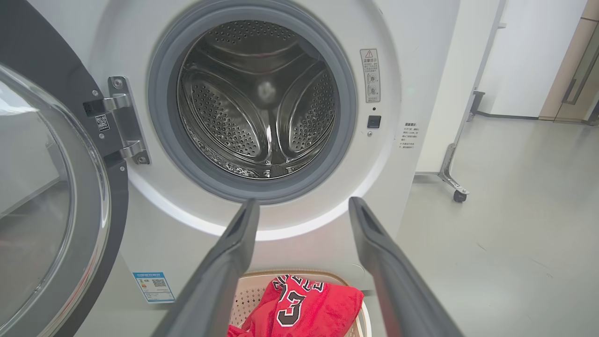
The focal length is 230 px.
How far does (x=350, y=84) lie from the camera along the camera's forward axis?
14.15 inches

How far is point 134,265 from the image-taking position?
0.476 m

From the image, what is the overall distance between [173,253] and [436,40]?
60.5cm

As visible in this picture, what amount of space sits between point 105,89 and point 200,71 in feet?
0.473

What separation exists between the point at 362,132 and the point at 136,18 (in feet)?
1.223

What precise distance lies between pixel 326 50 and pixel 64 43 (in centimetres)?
32.4

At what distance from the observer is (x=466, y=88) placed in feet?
3.211

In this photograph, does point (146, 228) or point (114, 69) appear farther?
point (146, 228)

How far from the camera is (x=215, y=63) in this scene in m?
0.390

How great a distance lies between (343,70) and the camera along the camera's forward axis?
1.146ft

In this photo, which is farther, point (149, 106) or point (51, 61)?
point (149, 106)

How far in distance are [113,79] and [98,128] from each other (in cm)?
8.4

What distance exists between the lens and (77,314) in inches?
10.00

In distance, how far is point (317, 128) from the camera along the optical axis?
42.7 cm

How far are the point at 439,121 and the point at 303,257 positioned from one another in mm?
941

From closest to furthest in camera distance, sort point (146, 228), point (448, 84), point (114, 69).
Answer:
point (114, 69) < point (146, 228) < point (448, 84)

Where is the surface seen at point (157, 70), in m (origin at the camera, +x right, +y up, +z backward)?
(-0.211, 0.160, -0.329)

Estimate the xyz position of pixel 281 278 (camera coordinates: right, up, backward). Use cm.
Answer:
(-4.0, -21.2, -48.4)

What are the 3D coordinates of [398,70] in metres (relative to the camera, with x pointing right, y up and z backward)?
(0.152, 0.169, -0.348)

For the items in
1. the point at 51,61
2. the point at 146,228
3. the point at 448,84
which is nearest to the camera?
the point at 51,61

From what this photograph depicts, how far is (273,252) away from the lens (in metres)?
0.507

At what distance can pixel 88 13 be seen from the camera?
0.271 m

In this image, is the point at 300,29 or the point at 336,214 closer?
the point at 300,29
